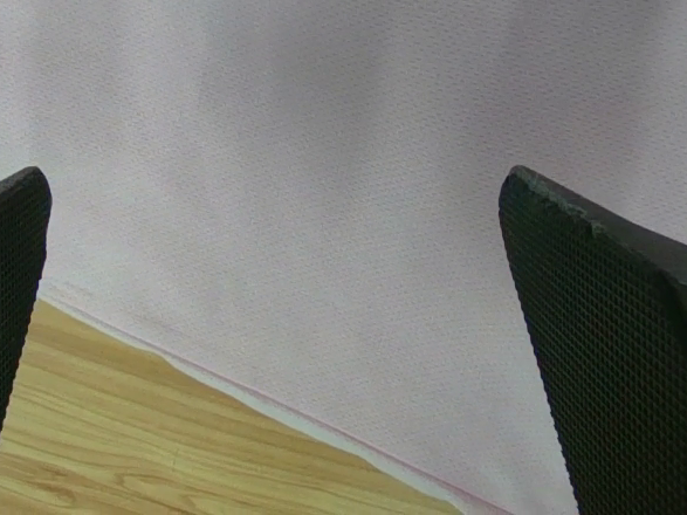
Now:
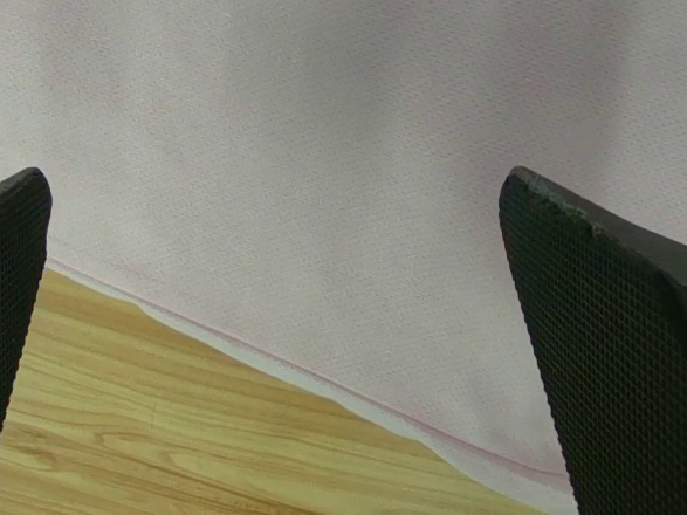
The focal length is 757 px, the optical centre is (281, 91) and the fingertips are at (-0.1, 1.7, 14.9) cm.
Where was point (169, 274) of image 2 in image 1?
[196, 329]
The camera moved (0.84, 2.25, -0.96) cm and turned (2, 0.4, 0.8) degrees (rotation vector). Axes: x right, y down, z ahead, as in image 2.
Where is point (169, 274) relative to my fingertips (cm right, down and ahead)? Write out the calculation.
Same point in image 1: (196, 329)
Lens distortion: small
With the camera's turn undone = (196, 329) rotated by (-2, -0.4, -0.8) degrees = (193, 360)
Parallax in y = 360 - 274 = 86 px
Pixels from centre = 360 - 91 = 269 px
Depth = (focal length · move down - pixels from centre · move ahead) / parallax = (757 · 2.25 - 269 · (-0.96)) / 86 = (1703.25 - (-258.24)) / 86 = 1961.49 / 86 = 22.8 cm
Right of the camera = (x - centre x) · depth / focal length = (169 - 281) · 22.8 / 757 = -3.4 cm
Down from the camera = (y - centre y) · depth / focal length = (274 - 91) · 22.8 / 757 = 5.5 cm
From the fingertips = (right, down, depth) - fingertips = (-3.4, 5.5, 22.8) - (-0.1, 1.7, 14.9) = (-3.3, 3.8, 7.9) cm
Between the fingers? no
